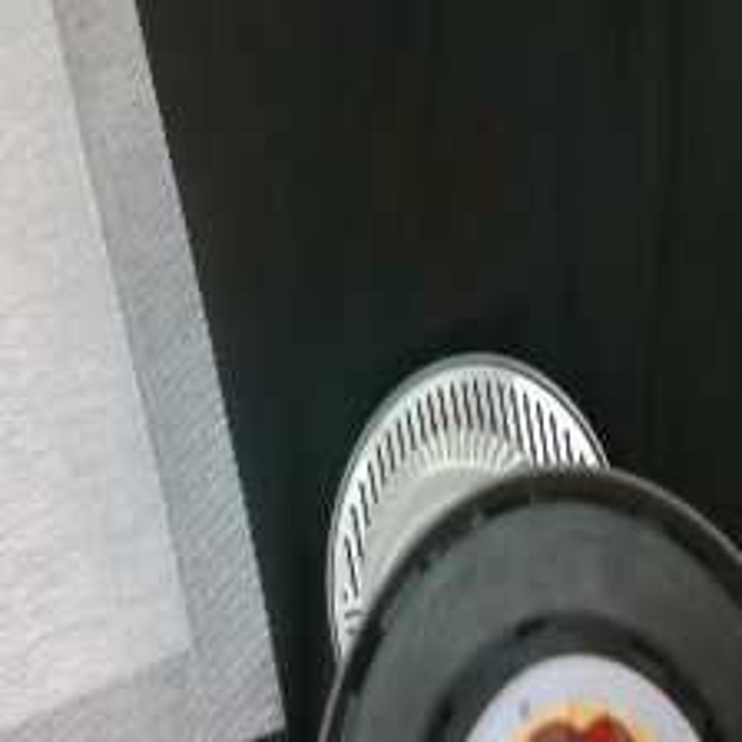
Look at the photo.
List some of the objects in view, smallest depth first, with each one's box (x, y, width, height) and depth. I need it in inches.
- silver slotted metal disc: [328, 354, 278, 302], 15.7 in
- white cloth placemat: [0, 0, 282, 742], 17.1 in

